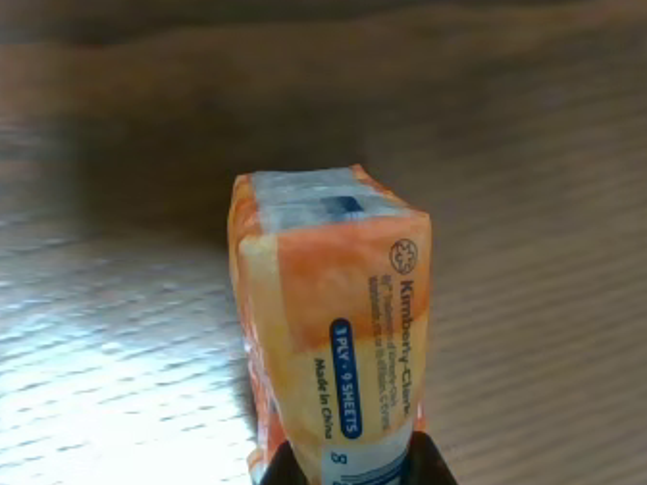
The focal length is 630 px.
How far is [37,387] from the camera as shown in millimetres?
128

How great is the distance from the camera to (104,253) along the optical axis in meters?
0.13

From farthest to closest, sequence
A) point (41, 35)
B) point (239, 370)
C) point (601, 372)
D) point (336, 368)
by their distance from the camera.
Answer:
point (601, 372) → point (239, 370) → point (41, 35) → point (336, 368)

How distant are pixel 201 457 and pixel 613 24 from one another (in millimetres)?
138

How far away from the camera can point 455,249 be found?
0.477 ft

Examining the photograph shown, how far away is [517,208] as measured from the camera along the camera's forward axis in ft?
0.48

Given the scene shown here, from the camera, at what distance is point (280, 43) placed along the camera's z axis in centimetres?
12.8

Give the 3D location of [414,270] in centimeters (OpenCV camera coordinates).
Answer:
(1.2, 0.4, 8.0)

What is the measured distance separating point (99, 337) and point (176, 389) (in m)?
0.02

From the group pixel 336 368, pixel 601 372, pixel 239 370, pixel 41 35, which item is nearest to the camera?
pixel 336 368

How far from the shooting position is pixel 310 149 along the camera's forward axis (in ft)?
0.44

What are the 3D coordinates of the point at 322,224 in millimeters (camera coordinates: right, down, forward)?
(0, -2, 82)

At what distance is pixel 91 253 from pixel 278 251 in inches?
2.48

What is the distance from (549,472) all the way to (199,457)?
9.4cm

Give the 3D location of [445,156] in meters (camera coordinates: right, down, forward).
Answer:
(0.028, -0.019, 0.141)

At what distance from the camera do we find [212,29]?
0.12m

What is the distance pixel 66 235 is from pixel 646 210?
0.14 metres

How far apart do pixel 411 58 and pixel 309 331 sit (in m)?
0.08

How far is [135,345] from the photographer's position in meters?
0.13

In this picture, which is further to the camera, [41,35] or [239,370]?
[239,370]

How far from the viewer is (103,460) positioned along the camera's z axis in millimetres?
134

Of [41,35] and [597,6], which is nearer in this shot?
[41,35]

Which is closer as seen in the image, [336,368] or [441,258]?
[336,368]
